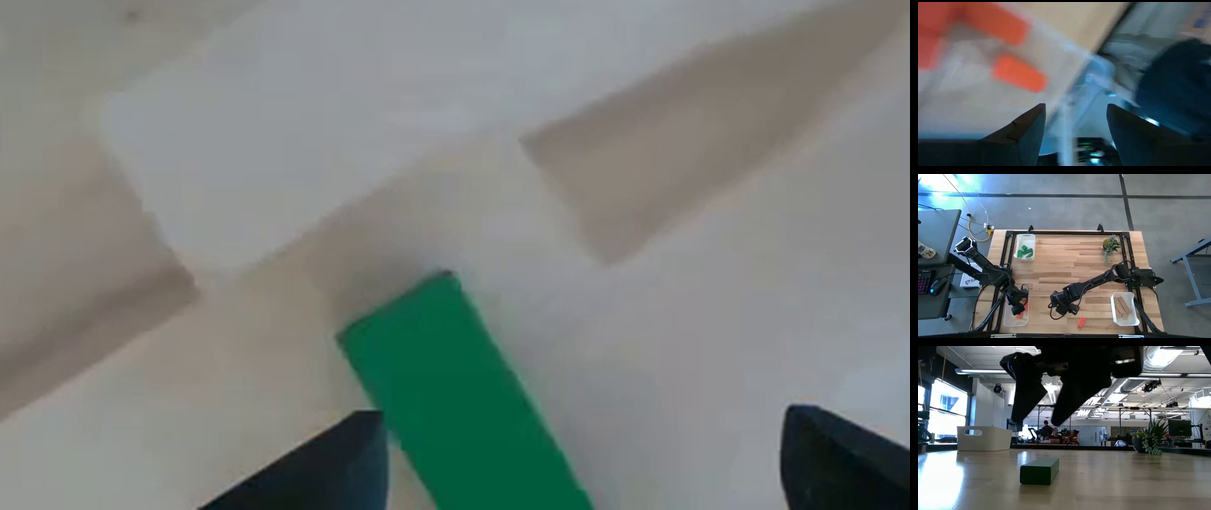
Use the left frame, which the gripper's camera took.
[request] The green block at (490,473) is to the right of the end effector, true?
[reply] no
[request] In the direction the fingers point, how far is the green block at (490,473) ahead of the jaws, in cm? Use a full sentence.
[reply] To be level with the green block at (490,473), the gripper must still advance 3 centimetres.
